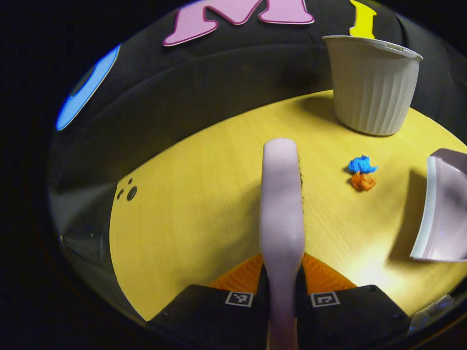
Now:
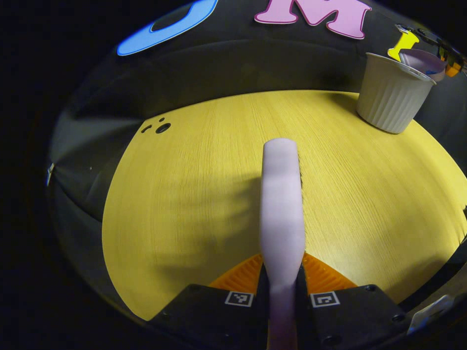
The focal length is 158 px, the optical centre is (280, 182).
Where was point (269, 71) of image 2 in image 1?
[213, 97]
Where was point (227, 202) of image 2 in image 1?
hidden
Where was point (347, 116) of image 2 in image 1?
[325, 128]
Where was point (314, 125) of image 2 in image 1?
hidden
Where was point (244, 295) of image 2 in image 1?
on the gripper
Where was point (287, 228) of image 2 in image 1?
moved
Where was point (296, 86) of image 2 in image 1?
[255, 104]
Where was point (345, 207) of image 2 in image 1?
hidden
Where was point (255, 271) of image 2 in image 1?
on the gripper
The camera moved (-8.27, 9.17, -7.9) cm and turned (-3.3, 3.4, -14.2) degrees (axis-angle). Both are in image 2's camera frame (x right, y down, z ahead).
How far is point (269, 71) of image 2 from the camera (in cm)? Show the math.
Same point in image 1: (213, 97)
Lens distortion: too large to triangulate
Estimated depth: about 37.0 cm
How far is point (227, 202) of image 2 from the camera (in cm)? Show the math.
Same point in image 1: hidden, so can't triangulate
Estimated depth: about 23.9 cm
